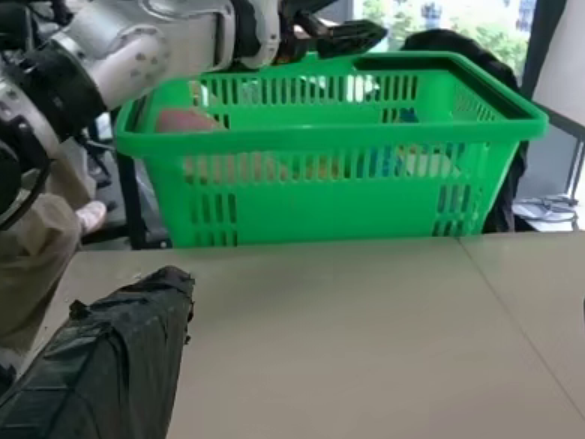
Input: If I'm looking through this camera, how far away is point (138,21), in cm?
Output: 38.9 cm
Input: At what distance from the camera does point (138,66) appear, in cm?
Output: 39.4 cm
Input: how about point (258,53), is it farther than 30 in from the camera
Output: No
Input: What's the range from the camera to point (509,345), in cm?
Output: 44.6 cm
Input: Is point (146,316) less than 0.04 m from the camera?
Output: No
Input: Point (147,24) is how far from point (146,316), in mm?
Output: 344 mm
